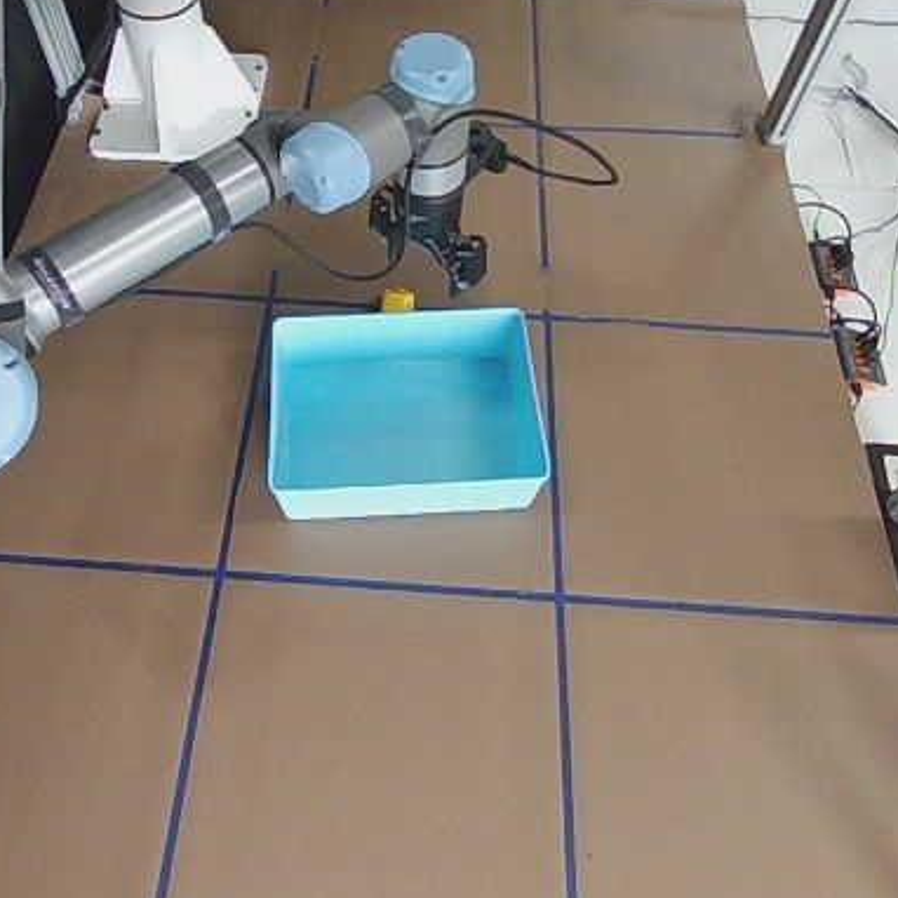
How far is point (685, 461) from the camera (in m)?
1.111
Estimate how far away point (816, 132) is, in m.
1.609
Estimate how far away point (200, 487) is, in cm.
108.6
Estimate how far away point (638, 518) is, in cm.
106.2
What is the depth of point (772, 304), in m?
1.254
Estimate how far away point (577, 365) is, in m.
1.193
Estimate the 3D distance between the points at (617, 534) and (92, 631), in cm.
62.4
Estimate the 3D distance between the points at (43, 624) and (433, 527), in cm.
46.3
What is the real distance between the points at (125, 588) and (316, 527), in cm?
23.1
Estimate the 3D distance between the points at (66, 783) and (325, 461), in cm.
44.4
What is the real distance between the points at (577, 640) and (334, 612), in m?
0.276
